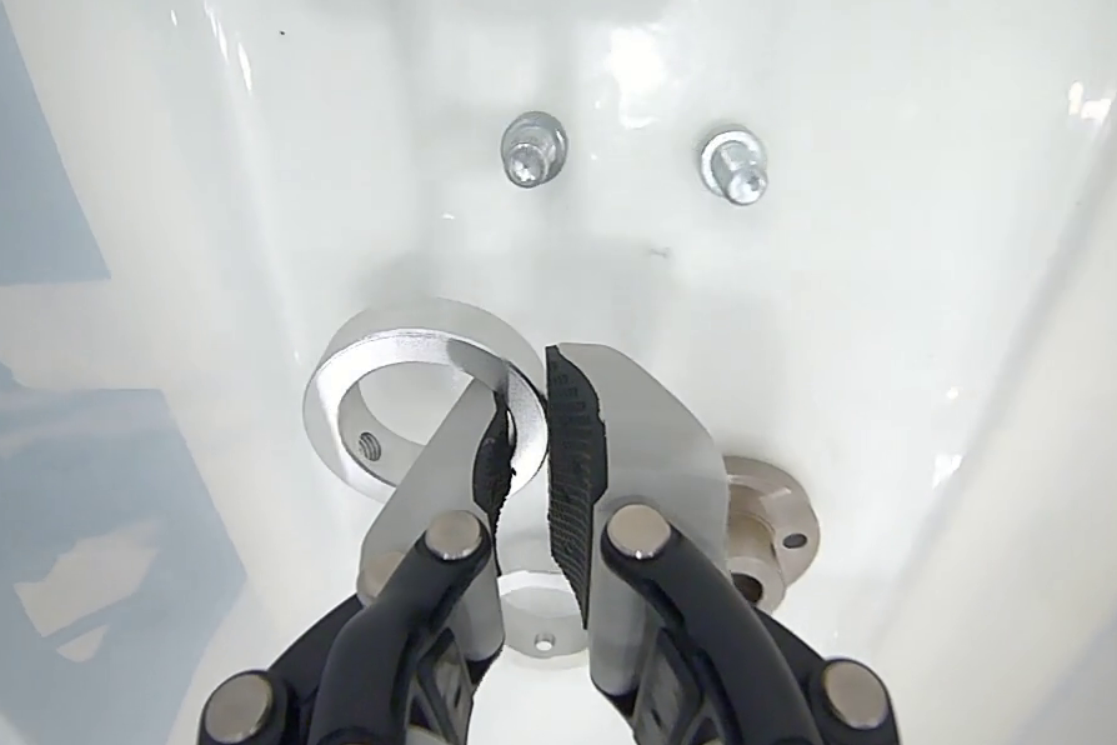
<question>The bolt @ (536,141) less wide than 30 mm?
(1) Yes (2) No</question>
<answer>1</answer>
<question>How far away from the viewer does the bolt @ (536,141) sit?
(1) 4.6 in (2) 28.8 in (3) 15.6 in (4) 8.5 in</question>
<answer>1</answer>
